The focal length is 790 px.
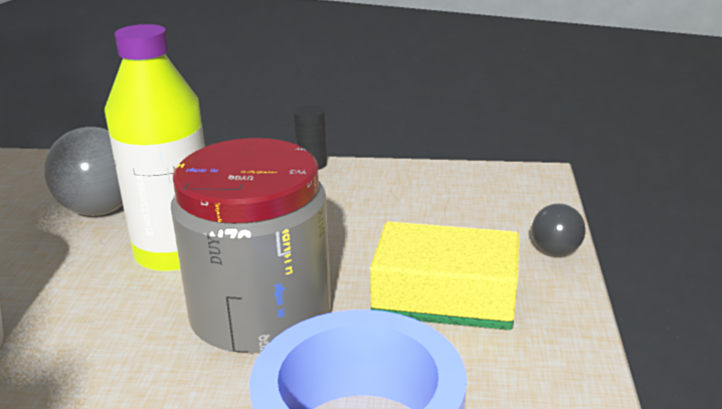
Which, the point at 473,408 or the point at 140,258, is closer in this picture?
the point at 473,408

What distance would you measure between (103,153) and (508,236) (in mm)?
296

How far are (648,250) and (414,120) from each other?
0.978m

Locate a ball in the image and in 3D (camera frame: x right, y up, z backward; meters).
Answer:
(83, 172), at (-0.198, 0.023, -0.569)

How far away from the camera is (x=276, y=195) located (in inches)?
16.33

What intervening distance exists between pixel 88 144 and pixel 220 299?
0.671 feet

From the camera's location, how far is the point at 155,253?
534mm

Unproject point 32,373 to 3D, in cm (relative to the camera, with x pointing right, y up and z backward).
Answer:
(-18.6, -9.6, -45.1)

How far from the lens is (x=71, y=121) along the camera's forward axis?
2667 mm

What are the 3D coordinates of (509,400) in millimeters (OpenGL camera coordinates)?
(80, -106, -421)

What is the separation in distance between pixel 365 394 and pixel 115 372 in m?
0.144

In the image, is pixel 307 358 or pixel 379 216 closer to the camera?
pixel 307 358

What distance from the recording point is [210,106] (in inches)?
108.76

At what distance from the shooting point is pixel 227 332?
1.470 ft

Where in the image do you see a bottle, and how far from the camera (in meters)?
(150, 140), 0.494 meters

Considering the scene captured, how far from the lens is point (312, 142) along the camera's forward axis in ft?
2.156

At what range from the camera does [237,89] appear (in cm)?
289.6

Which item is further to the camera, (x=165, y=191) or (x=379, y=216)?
(x=379, y=216)

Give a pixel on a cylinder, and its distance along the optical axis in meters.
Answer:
[312, 132], 0.653 meters

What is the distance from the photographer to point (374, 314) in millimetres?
413
